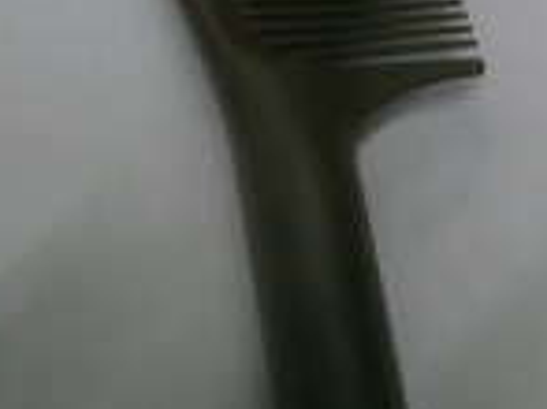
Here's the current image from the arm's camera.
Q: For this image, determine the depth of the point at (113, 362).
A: Roughly 124 mm.
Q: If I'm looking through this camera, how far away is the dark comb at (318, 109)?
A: Roughly 131 mm.
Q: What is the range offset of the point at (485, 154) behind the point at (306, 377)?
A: Roughly 21 mm.
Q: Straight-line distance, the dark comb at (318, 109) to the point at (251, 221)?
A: Roughly 21 mm.
